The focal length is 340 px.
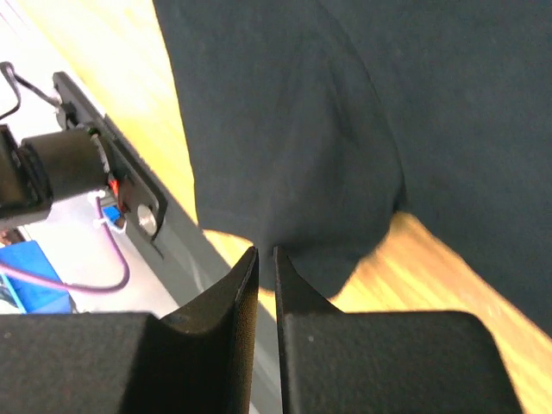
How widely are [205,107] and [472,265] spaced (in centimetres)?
17.0

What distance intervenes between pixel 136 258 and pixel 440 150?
361mm

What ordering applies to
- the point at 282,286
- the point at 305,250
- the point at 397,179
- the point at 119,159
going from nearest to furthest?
the point at 282,286, the point at 397,179, the point at 305,250, the point at 119,159

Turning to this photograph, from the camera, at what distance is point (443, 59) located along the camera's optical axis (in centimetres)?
11.7

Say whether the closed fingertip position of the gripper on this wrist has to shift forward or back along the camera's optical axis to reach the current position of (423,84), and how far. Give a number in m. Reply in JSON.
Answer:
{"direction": "back", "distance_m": 0.026}

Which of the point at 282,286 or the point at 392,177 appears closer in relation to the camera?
the point at 282,286

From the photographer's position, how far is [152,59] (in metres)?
0.23

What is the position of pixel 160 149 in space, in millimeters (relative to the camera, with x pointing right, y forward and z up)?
(-92, 269, 47)

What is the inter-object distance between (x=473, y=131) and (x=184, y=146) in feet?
0.61

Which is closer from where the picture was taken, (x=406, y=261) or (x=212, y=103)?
(x=406, y=261)

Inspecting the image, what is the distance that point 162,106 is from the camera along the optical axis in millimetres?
245

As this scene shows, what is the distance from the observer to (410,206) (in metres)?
0.14

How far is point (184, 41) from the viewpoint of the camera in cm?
20.1

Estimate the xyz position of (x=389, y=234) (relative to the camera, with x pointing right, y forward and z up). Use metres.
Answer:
(0.052, 0.160, -0.012)

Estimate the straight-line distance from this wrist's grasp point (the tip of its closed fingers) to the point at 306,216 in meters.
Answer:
0.03

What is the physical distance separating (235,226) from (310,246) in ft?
0.23

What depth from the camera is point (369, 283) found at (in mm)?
178

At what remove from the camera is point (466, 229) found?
13.4cm

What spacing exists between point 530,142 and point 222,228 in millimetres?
186

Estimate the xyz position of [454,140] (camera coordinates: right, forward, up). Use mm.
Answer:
(64, 123, 25)

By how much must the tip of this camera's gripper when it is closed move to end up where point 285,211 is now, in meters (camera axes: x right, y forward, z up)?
(0.009, 0.032, 0.018)

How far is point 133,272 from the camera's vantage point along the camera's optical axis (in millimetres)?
416

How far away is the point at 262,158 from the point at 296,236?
5.1 cm

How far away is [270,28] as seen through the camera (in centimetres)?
15.9

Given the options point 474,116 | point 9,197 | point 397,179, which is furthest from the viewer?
point 9,197

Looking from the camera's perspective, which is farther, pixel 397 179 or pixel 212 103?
pixel 212 103

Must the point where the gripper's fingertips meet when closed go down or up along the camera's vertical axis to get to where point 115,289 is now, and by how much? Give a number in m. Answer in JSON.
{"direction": "down", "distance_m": 0.066}
